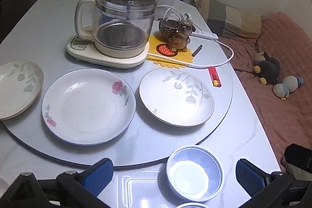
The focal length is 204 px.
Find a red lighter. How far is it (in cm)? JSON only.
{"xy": [214, 76], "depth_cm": 62.2}
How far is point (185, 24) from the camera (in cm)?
58.1
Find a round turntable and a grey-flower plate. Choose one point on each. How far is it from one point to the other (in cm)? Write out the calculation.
Round turntable: at (218, 117), depth: about 52.5 cm
Grey-flower plate: at (176, 98), depth: about 51.5 cm
Offset across the image: about 12.0 cm
Depth offset = 52.5 - 51.5 = 1.0 cm
Total distance = sqrt(offset across the image^2 + depth offset^2) = sqrt(12.0^2 + 1.0^2) = 12.0 cm
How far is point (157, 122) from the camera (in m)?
0.455
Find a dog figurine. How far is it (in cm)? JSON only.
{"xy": [177, 33], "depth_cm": 59.1}
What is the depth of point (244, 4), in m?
1.745
